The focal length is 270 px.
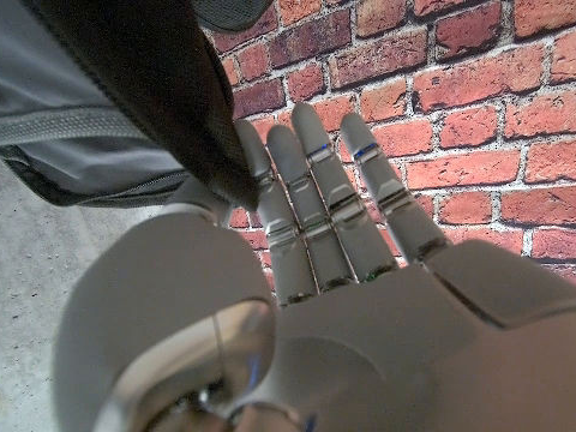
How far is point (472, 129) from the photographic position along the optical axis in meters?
0.45

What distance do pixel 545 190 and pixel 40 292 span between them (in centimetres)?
116.5

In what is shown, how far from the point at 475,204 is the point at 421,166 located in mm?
118

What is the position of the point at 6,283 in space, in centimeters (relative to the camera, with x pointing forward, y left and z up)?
(70.1, 69.2, -15.5)

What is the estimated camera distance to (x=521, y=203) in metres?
0.44

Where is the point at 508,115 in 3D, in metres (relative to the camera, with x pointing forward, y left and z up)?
(0.420, -0.362, 0.151)

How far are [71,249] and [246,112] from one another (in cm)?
63.3

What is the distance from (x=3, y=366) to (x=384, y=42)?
3.578 ft

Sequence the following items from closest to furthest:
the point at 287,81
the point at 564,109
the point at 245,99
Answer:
the point at 564,109, the point at 287,81, the point at 245,99

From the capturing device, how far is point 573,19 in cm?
35.8

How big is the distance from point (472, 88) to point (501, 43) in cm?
6.4

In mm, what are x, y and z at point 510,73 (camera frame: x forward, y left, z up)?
(404, -351, 205)

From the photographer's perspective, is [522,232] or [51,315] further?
[51,315]

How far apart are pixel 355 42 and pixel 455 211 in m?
0.35

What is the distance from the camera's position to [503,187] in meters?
0.45

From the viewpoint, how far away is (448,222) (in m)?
0.51

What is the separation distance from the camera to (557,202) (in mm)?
417

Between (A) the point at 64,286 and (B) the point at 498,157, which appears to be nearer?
(B) the point at 498,157

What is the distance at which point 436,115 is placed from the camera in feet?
1.54

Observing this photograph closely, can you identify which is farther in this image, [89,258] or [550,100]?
[89,258]

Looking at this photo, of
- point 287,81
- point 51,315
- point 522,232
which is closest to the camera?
point 522,232

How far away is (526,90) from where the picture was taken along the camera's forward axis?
0.40m

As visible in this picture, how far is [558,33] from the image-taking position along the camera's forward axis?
367mm
